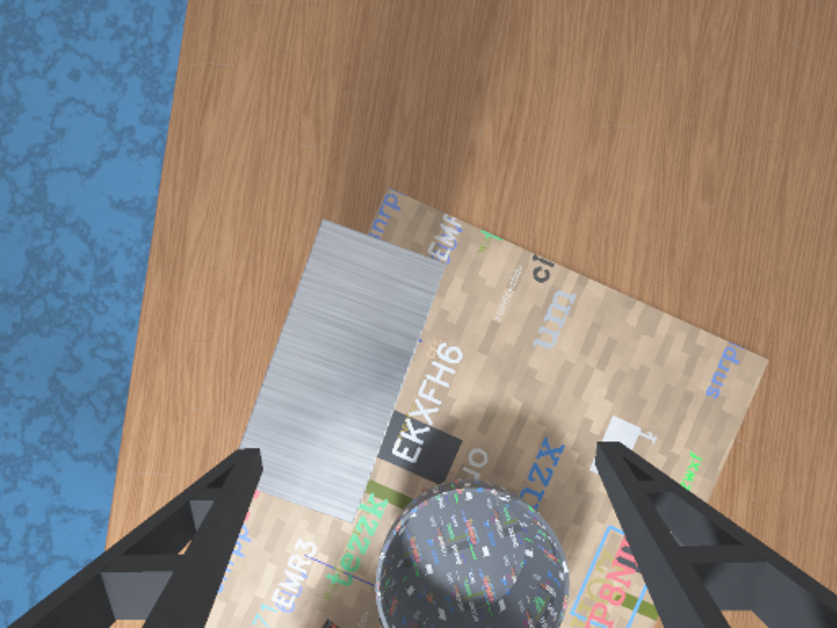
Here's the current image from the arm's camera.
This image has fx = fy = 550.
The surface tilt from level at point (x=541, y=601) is 78°.
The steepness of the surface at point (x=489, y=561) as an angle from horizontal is 0°.
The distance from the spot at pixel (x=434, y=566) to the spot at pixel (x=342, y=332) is 0.317 meters.
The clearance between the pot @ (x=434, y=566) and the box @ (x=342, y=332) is 0.054 meters.
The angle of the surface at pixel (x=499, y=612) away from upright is 25°.
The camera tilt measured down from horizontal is 88°.
